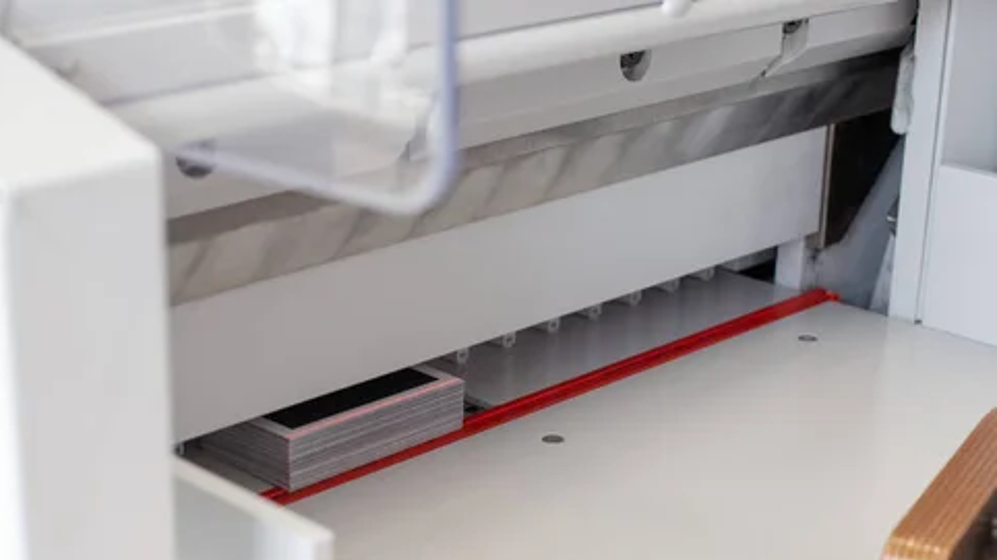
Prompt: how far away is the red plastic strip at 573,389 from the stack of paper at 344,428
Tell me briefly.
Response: About 0.17m apart.

